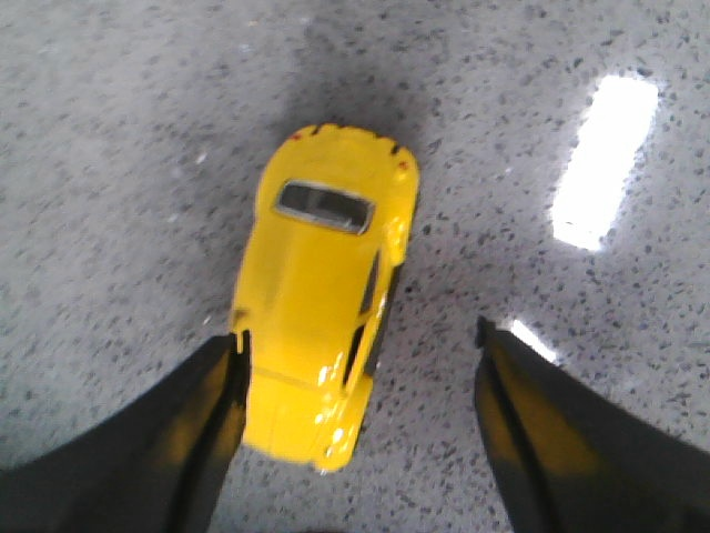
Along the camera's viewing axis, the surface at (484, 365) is 11.2 centimetres out.
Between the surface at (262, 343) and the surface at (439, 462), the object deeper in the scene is the surface at (439, 462).
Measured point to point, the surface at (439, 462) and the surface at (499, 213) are 8.6 centimetres apart.
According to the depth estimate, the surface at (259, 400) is 14.4 centimetres from the camera.
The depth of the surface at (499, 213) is 16.5 centimetres.
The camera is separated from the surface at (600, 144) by 15.6 centimetres.
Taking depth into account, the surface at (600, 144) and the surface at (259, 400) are 11.9 centimetres apart.
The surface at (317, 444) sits 15.1 centimetres from the camera.
